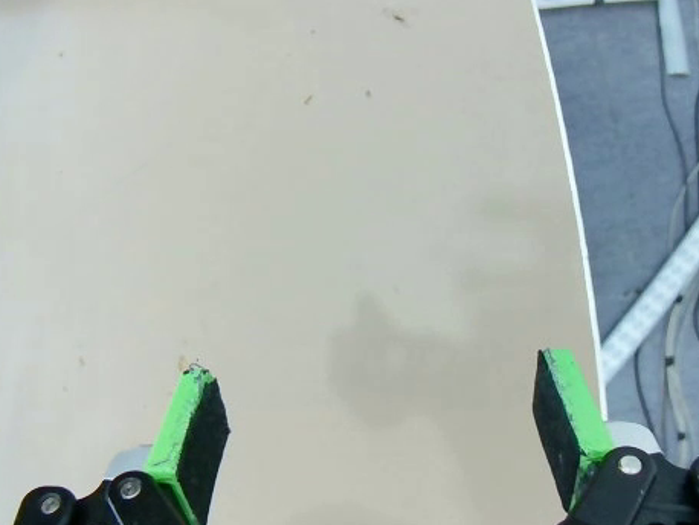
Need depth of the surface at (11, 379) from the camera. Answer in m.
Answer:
approx. 0.336 metres
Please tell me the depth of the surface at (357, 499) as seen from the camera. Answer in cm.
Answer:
approx. 26.5 centimetres
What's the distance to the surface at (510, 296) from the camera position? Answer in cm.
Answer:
approx. 25.5 centimetres
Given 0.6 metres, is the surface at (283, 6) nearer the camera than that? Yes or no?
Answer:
yes
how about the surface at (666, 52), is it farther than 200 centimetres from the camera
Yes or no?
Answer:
no
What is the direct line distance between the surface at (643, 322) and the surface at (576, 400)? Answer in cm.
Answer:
approx. 102.8 centimetres
